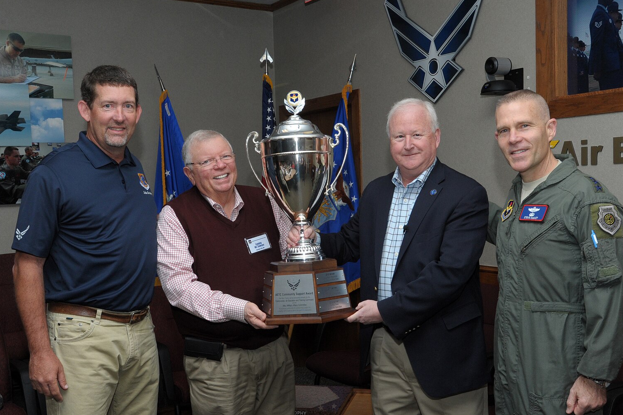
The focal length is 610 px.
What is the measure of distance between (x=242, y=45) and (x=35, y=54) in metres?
1.81

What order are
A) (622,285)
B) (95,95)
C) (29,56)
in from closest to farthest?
(622,285) < (95,95) < (29,56)

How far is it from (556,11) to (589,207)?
1.84 m

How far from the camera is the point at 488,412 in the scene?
2.38m

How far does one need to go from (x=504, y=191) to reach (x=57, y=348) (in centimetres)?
260

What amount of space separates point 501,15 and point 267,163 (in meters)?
2.04

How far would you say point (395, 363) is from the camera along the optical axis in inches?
85.4

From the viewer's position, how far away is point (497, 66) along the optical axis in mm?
3301

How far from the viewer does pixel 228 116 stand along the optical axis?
5.68 meters

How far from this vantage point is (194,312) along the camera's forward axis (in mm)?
2055

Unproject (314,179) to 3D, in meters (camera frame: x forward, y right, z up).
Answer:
(2.19, 0.01, 0.10)

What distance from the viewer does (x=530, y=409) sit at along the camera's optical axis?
1.85 m

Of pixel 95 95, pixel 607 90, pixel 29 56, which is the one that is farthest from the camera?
pixel 29 56

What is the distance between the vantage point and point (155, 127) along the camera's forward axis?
5.28m

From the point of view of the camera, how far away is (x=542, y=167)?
6.40ft

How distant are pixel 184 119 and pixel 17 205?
155 cm

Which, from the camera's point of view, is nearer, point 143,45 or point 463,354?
point 463,354

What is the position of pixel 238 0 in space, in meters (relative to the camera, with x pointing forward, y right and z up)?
(5.57, -0.66, 1.87)

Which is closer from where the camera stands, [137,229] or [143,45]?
[137,229]

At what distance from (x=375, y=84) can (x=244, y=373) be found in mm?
2961

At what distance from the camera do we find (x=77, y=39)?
194 inches

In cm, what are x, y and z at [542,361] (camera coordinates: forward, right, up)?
(181, 69, -46)

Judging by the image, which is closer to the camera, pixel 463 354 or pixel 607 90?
pixel 463 354
